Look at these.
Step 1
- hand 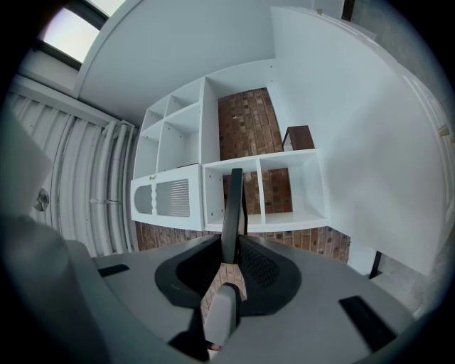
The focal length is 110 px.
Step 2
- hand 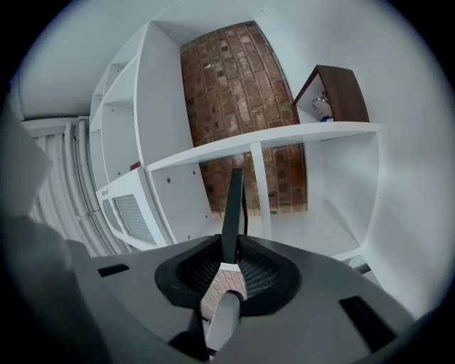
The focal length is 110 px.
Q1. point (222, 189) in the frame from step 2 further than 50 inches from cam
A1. No

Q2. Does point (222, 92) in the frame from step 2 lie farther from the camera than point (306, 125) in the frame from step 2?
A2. Yes

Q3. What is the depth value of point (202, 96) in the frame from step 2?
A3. It's about 16.9 inches away.

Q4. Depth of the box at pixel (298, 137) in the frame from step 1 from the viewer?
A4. Around 15.3 inches.

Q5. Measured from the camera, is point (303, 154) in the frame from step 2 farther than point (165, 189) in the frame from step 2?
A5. Yes

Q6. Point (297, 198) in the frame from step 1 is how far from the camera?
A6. 21.2 inches or so.

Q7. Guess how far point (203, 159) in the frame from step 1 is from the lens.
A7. Around 20.1 inches.

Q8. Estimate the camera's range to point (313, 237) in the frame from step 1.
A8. Maybe 21.6 inches.

